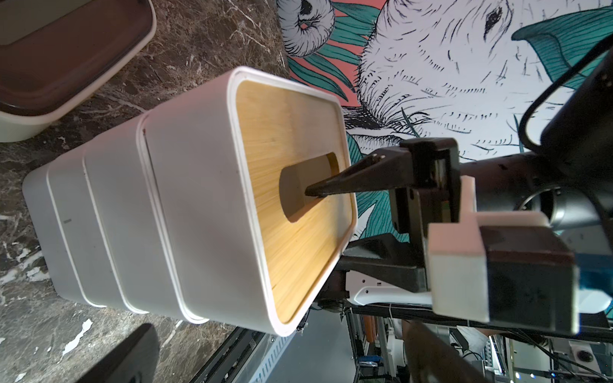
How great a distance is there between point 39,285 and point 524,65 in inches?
34.77

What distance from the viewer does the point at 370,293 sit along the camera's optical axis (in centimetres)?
49.2

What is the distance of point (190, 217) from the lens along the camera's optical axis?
0.119 meters

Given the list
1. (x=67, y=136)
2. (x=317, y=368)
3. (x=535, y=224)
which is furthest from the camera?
(x=317, y=368)

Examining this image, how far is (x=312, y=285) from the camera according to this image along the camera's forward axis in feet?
0.510

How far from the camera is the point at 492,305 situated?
3.88 inches

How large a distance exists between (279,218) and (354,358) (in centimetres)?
99.4

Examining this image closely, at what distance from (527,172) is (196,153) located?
0.194m

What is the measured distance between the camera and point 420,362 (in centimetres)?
9.1

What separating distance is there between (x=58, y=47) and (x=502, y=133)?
31.71 inches

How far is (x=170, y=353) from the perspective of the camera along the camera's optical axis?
11.97 inches

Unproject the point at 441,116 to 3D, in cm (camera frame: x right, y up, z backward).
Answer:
(33.8, 18.1, -69.2)

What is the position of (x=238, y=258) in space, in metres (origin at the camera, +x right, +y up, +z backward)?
(-0.031, -0.028, -0.112)

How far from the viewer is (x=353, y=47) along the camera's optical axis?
732mm

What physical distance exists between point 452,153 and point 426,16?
2.135 ft

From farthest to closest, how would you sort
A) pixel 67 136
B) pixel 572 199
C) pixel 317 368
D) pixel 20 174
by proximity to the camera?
pixel 317 368, pixel 67 136, pixel 20 174, pixel 572 199

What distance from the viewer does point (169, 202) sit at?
0.402ft

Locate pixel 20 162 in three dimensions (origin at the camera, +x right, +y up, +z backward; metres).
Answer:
(-0.251, 0.024, -0.195)

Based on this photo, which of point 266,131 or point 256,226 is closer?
point 256,226

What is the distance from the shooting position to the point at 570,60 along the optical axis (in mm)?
584

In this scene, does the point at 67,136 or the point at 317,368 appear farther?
the point at 317,368

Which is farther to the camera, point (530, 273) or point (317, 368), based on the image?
point (317, 368)

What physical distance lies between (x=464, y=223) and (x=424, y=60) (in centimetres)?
68.2
